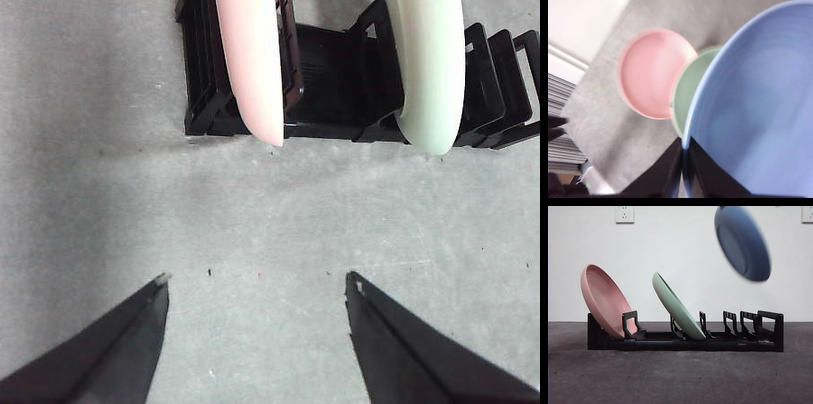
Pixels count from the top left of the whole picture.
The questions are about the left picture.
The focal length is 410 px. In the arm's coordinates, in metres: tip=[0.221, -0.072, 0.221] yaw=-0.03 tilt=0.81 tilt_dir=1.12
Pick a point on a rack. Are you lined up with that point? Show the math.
Rack: at (332, 70)
Spot straight below the gripper: (149, 321)
Gap right in the image ≈ 0.160 m
Gap up in the image ≈ 0.249 m
Image right, in the arm's axes = (cos(yaw), sin(yaw)) = (cos(-0.03), sin(-0.03)) = (1.000, -0.030)
Image up, in the arm's axes = (-sin(yaw), cos(yaw)) = (0.030, 1.000)
Move = gap right × image right + gap up × image up = 0.160 × (1.000, -0.030) + 0.249 × (0.030, 1.000) = (0.167, 0.244) m
Goal = tip + move = (0.221, -0.072) + (0.167, 0.244) = (0.388, 0.172) m
Distance to move = √(0.167² + 0.244²) = 0.296 m
Lined up (within 0.02 m)? 0.296 ≥ 0.02, so no
